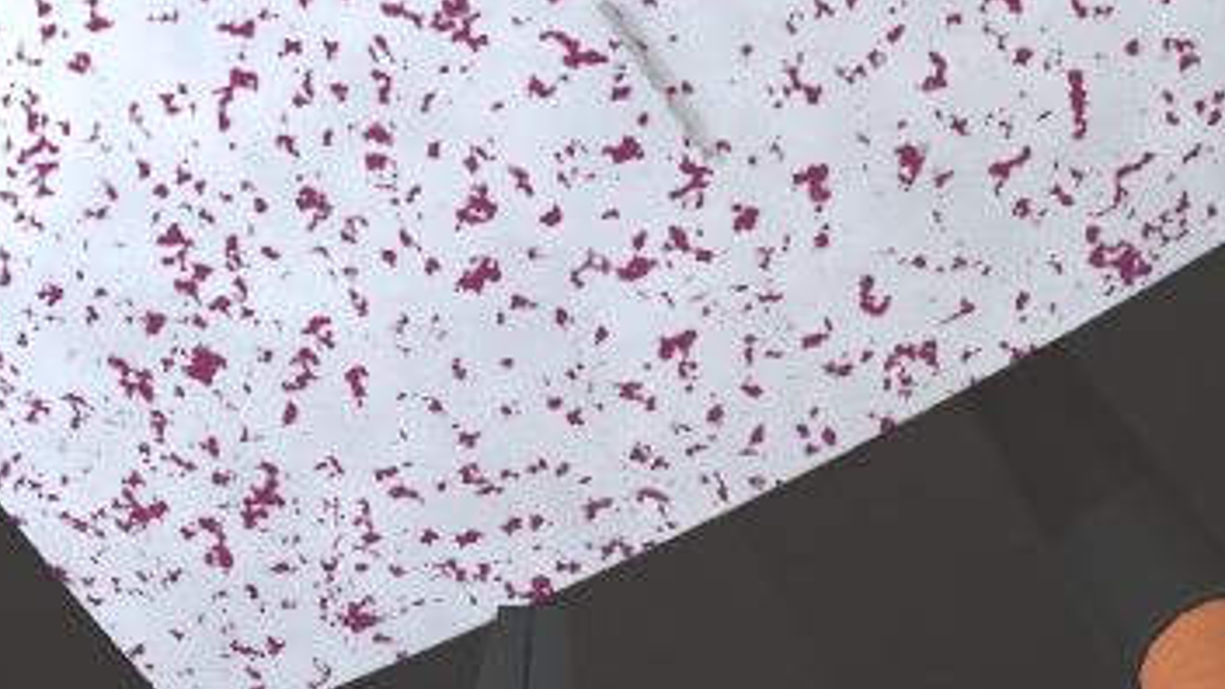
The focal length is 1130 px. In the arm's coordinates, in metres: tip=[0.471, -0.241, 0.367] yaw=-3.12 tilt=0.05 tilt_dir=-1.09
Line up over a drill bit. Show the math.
Drill bit: at (649, 71)
Going straight down, the gripper lands at: (595, 157)
Error right in the image ≈ 0.020 m
Error up in the image ≈ 0.036 m
Image right, in the arm's axes = (cos(yaw), sin(yaw)) = (cos(-3.12), sin(-3.12)) = (-1.000, -0.022)
Image up, in the arm's axes = (-sin(yaw), cos(yaw)) = (0.022, -1.000)
Move = error right × image right + error up × image up = 0.020 × (-1.000, -0.022) + 0.036 × (0.022, -1.000) = (-0.019, -0.036) m
New position = tip + move = (0.471, -0.241) + (-0.019, -0.036) = (0.452, -0.277) m
Length of the move = √((-0.019)² + (-0.036)²) = 0.041 m
Lined up before the move (within 0.02 m)? 0.041 ≥ 0.02, so no
